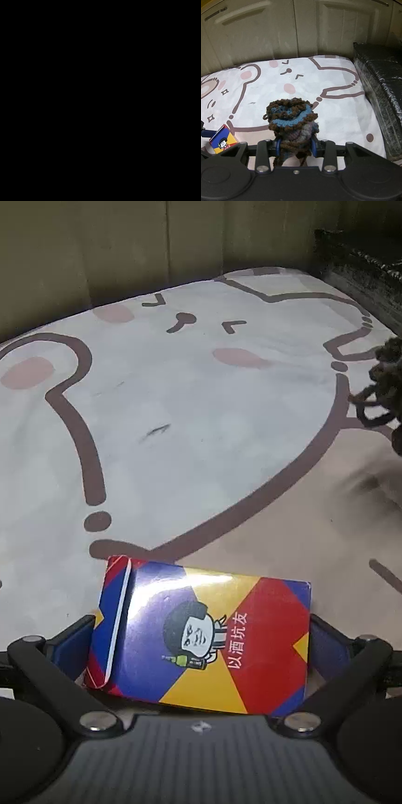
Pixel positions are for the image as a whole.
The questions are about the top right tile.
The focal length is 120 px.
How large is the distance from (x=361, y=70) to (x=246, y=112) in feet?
1.109

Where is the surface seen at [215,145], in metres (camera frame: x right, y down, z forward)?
(-0.188, 0.095, 0.186)

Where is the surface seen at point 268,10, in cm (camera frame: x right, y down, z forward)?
(-9.8, -28.2, 26.8)

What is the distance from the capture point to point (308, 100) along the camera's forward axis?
27.7 cm

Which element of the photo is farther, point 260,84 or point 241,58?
point 241,58

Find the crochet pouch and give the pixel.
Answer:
[291, 117]

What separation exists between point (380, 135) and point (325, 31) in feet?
1.123

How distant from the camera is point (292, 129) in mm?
107

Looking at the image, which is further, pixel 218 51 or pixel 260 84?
pixel 218 51

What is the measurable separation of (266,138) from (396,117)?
263 mm

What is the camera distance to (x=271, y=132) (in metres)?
0.228

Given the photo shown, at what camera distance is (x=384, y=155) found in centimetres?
17.9

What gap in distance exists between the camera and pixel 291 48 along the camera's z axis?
1.261 ft

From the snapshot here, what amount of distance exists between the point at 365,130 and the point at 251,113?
267 mm

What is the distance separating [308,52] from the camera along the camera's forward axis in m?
0.396

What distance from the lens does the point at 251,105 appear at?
0.273m

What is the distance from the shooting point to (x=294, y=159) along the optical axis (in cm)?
19.1

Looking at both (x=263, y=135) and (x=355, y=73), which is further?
(x=355, y=73)
